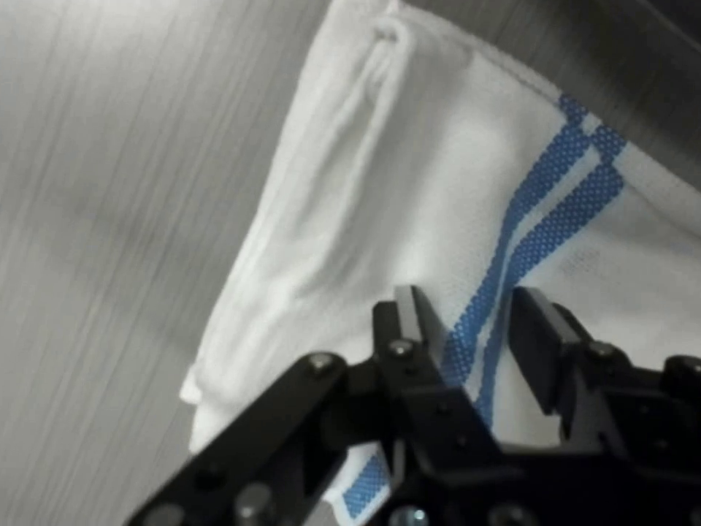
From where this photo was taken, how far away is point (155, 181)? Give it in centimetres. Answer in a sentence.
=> The depth of point (155, 181) is 16.3 cm.
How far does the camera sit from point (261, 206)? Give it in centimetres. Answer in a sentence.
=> Measured from the camera, point (261, 206) is 16.1 cm away.
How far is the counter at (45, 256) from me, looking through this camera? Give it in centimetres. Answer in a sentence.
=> The counter at (45, 256) appears at a camera distance of 17.1 cm.
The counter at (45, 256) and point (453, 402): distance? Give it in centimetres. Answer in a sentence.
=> Measured in 3D, the distance from the counter at (45, 256) to point (453, 402) is 13.7 cm.
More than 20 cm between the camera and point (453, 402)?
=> No
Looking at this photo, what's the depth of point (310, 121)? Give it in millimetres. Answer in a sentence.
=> The range from the camera to point (310, 121) is 150 mm.
